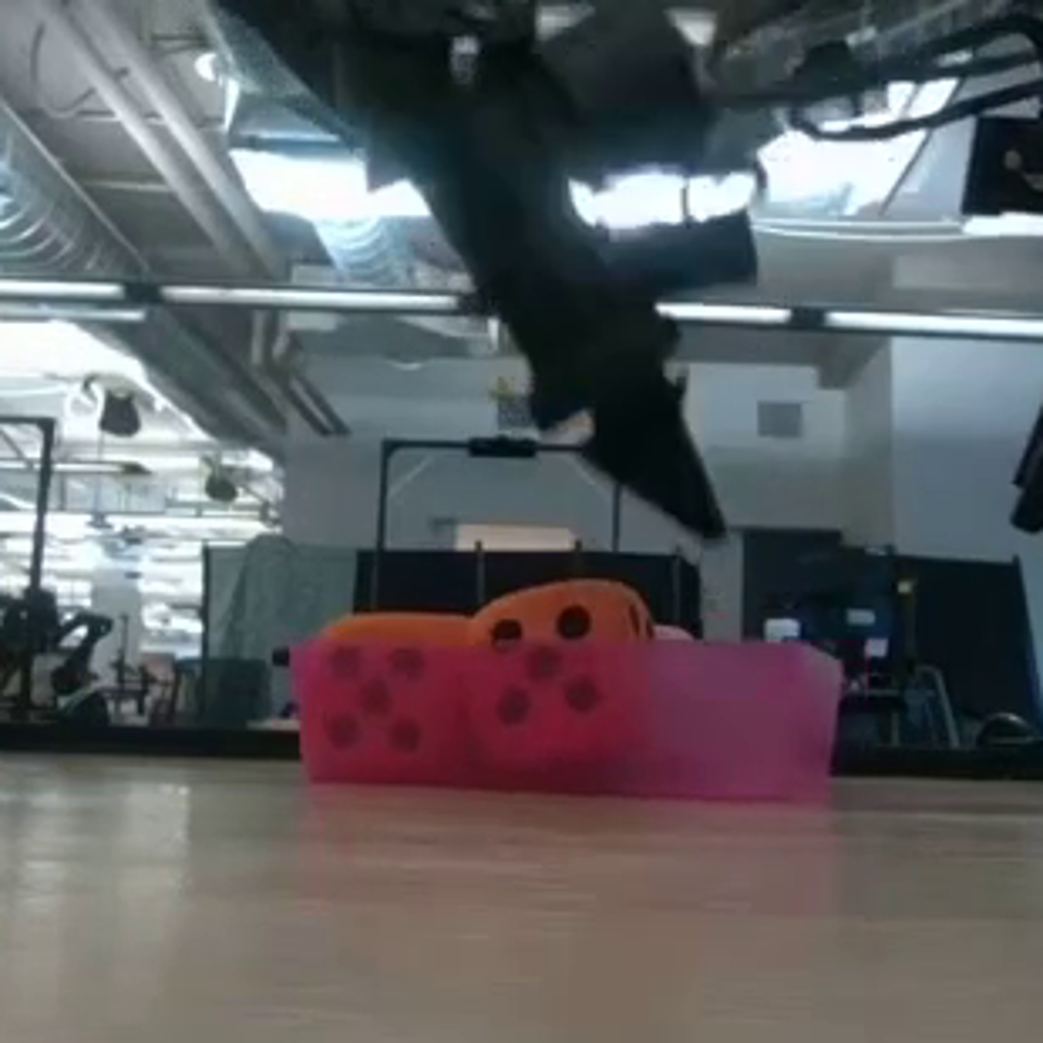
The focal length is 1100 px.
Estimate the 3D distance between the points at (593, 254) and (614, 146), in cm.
5.2
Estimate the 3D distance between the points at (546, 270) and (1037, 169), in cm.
19.7
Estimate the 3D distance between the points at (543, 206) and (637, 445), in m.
0.106
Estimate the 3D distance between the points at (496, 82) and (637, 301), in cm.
11.9
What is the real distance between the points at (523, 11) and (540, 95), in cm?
3.3
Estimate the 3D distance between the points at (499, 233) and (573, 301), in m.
0.041
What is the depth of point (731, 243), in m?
0.455
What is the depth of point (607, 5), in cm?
48.6
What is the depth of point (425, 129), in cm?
44.6
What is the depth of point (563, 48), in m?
0.469
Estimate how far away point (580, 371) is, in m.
0.403
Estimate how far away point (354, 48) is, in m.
0.441
